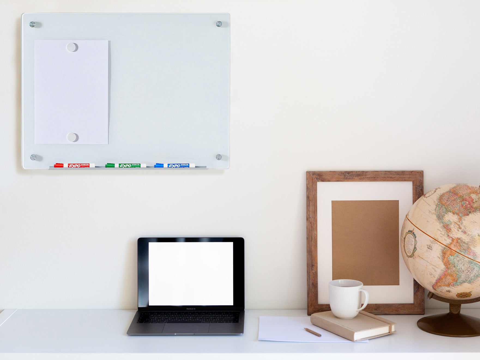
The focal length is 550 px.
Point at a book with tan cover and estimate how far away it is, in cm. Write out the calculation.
Pixel: (354, 325)
Edge pixels: (309, 320), (394, 329)
Apparent size = sqrt((394 - 309)^2 + (329 - 320)^2) = 85 px
Actual size ≈ 22.3 cm
Depth = focal length * actual size / apparent size = 550 * 22.3 / 85 = 144.3 cm
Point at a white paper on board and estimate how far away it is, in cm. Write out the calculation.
Pixel: (71, 91)
Edge pixels: (71, 40), (71, 143)
Apparent size = 143 - 40 = 103 px
Actual size ≈ 29.3 cm
Depth = focal length * actual size / apparent size = 550 * 29.3 / 103 = 156.5 cm
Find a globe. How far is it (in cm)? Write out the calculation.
Pixel: (462, 245)
Edge pixels: (446, 335), (473, 185)
Apparent size = sqrt((473 - 446)^2 + (335 - 185)^2) = 152 px
Actual size ≈ 38.4 cm
Depth = focal length * actual size / apparent size = 550 * 38.4 / 152 = 138.9 cm
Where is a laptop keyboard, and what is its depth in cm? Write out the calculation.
Pixel: (188, 317)
Edge pixels: (139, 317), (238, 317)
Apparent size = 238 - 139 = 99 px
Actual size ≈ 27.7 cm
Depth = focal length * actual size / apparent size = 550 * 27.7 / 99 = 153.9 cm
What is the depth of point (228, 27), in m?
1.587
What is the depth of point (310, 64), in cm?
160.1
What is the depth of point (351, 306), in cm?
146.1
